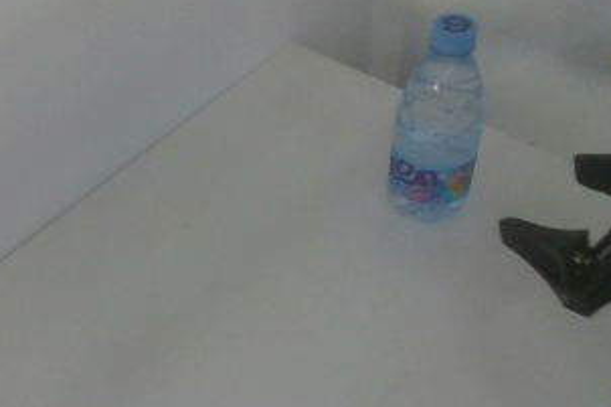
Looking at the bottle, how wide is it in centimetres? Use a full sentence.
The estimated width of the bottle is 6.1 cm.
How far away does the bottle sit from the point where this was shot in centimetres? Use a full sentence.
From the viewpoint of this photo, the bottle is 64.9 cm away.
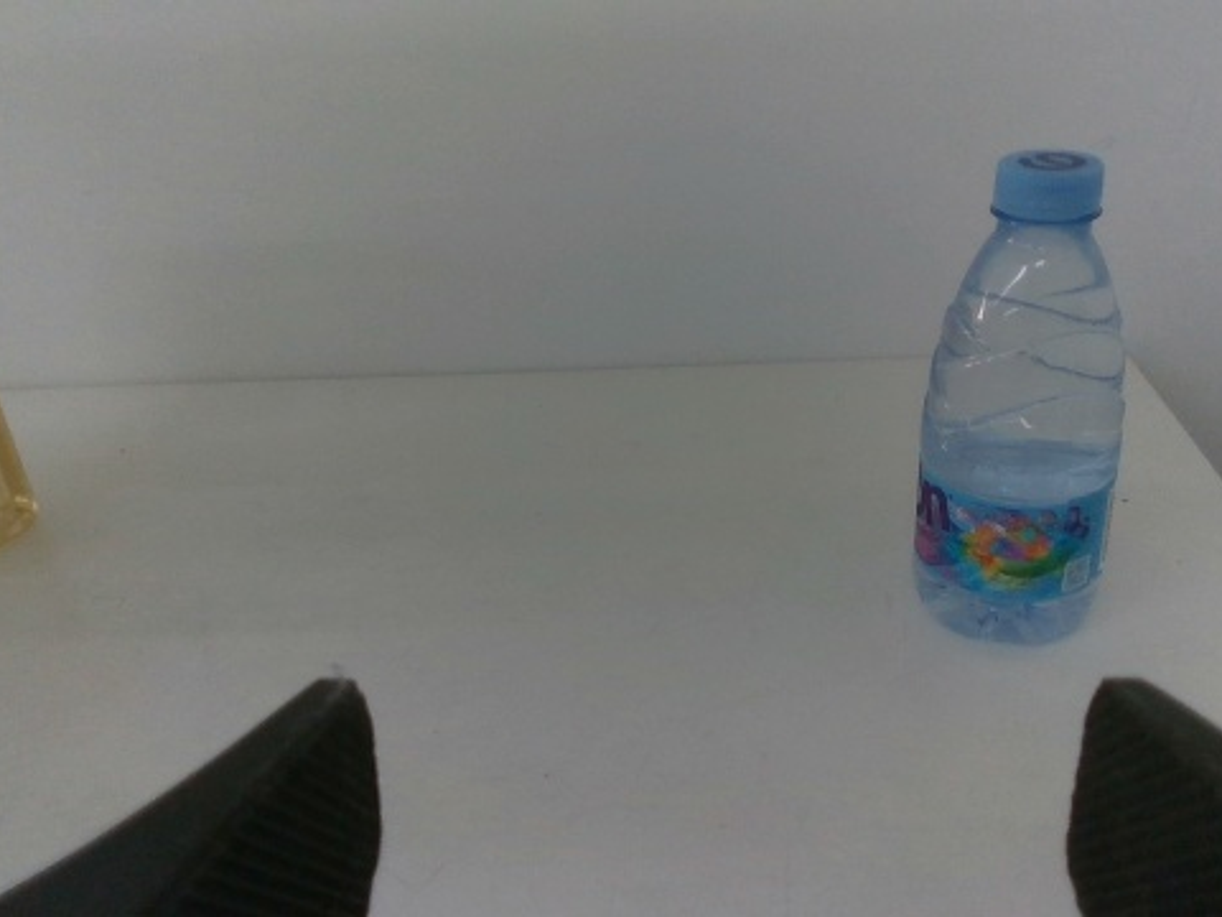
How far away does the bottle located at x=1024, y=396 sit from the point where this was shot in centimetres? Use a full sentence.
From the viewpoint of this photo, the bottle located at x=1024, y=396 is 36.1 cm away.
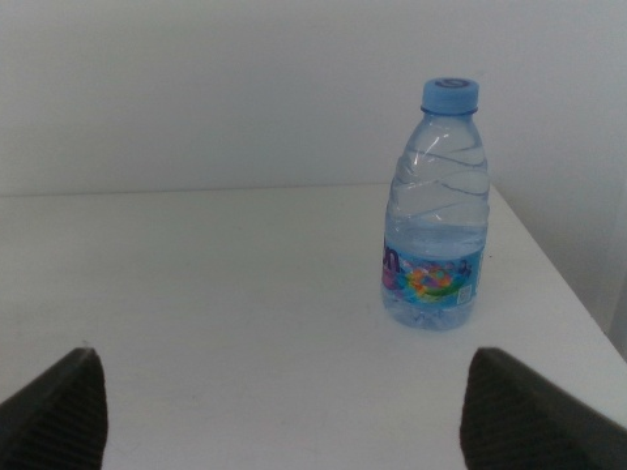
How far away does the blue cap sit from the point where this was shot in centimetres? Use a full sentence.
From the viewpoint of this photo, the blue cap is 33.2 cm away.
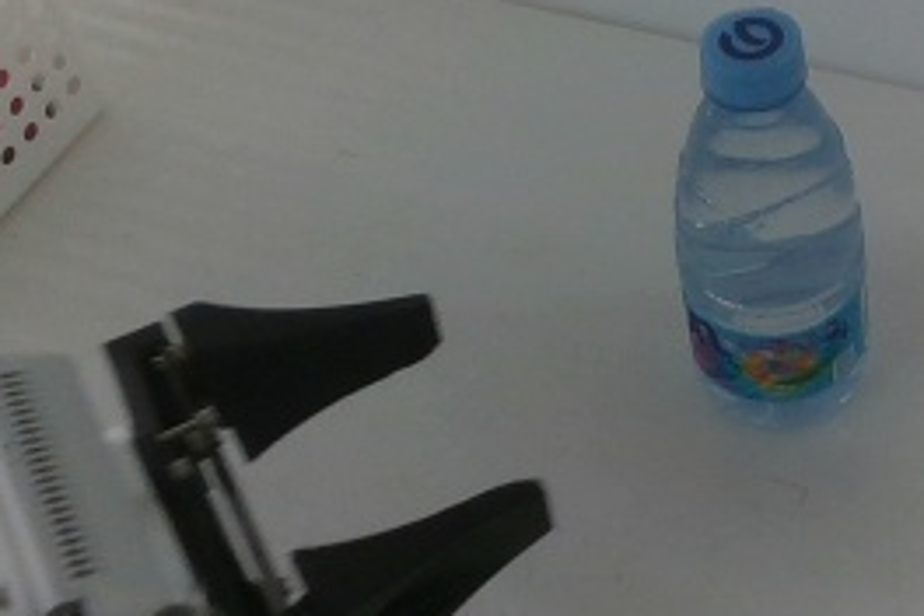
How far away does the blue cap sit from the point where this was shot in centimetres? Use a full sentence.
From the viewpoint of this photo, the blue cap is 46.7 cm away.
